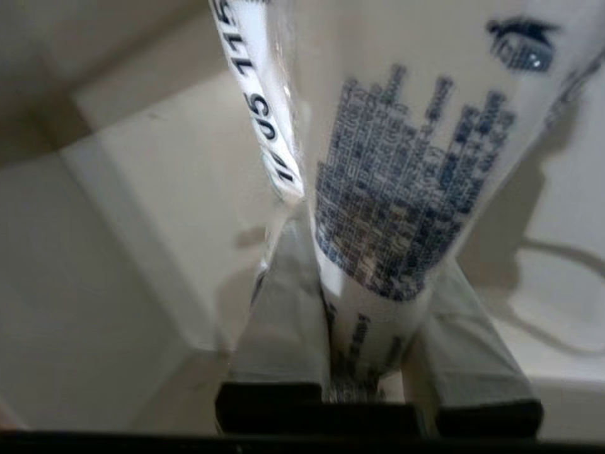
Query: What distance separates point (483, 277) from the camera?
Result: 243 millimetres
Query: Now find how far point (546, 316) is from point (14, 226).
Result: 392 millimetres
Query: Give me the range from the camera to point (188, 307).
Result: 408 millimetres
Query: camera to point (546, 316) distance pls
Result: 236 millimetres
